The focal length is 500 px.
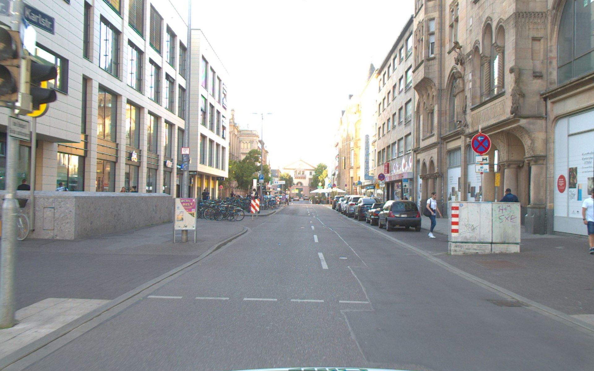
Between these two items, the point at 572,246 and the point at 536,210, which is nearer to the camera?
the point at 572,246

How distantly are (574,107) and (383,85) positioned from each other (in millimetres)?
44457

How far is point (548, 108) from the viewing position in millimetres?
19547

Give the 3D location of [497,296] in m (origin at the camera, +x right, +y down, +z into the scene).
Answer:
(3.33, 1.86, 8.53)

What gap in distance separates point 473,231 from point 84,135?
83.9ft

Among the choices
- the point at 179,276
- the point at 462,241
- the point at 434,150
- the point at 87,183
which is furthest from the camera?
the point at 434,150

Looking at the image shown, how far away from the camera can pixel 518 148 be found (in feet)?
72.6

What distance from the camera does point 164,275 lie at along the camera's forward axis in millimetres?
9809

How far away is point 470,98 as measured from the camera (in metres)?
25.0

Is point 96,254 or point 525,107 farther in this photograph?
point 525,107

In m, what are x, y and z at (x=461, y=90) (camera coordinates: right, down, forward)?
(9.51, -5.24, 29.78)

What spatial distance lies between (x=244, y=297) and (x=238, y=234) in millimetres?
11777

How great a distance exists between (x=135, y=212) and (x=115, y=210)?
1.95 metres

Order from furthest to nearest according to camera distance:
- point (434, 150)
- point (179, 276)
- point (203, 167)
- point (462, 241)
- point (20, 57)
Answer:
point (203, 167) > point (434, 150) > point (462, 241) > point (179, 276) > point (20, 57)

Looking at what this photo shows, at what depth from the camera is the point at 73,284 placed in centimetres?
860

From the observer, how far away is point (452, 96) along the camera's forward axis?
3375 cm

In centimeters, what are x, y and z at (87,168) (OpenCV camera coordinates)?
(-1338, -83, 3119)

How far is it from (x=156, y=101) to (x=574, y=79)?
122ft

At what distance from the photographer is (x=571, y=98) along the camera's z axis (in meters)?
17.9

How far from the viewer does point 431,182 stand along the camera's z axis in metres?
36.4

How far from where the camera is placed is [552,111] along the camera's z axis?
19.3 m

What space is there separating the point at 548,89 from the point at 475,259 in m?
9.60

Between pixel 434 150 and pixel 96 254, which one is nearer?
pixel 96 254
